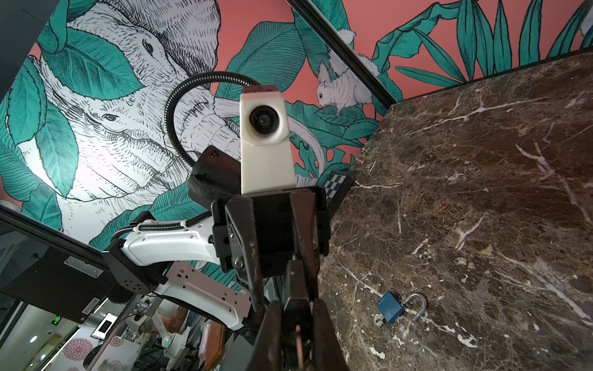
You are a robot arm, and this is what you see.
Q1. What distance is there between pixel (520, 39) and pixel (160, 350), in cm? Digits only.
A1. 67.7

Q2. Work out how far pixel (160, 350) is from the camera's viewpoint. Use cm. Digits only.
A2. 7.5

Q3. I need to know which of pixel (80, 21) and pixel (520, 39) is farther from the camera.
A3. pixel (80, 21)

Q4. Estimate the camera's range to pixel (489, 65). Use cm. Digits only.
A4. 47.7

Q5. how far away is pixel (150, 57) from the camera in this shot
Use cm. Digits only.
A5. 61.5

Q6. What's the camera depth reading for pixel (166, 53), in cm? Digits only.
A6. 62.4

